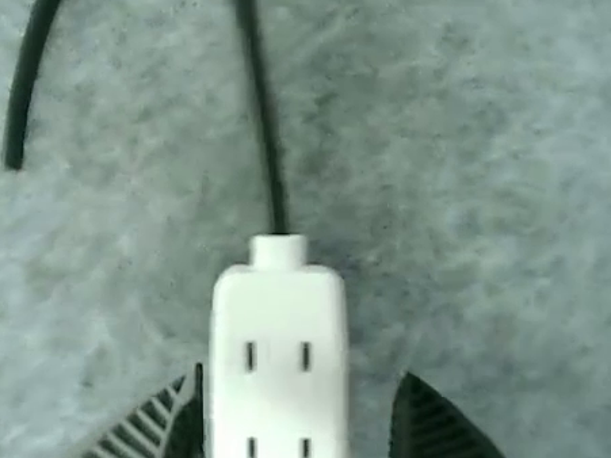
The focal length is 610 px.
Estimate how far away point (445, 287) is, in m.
0.136
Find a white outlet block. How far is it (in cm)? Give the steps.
Pixel: (279, 377)
Opposite edges: (209, 360), (347, 362)
Size in the image = √((347 − 209)² + (362 − 360)²) = 138 px
Physical size ≈ 2.8 cm
Distance from the camera = focal length × physical size ÷ size in the image = 610 × 2.8 ÷ 138 = 12.4 cm
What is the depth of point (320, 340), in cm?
12.2
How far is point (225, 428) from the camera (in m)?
0.125
